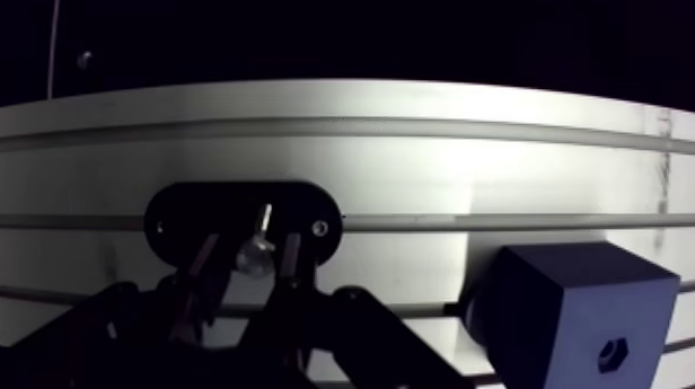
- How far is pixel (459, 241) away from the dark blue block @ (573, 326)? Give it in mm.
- It comes to 81 millimeters.
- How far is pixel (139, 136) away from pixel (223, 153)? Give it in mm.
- It comes to 52 millimeters.
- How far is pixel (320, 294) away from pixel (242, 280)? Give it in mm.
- It comes to 103 millimeters.
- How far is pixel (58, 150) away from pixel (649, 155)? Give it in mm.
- It comes to 358 millimeters.
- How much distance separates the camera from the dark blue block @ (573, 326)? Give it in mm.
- Around 161 millimeters.
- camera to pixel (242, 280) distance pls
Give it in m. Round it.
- 0.23 meters or so.
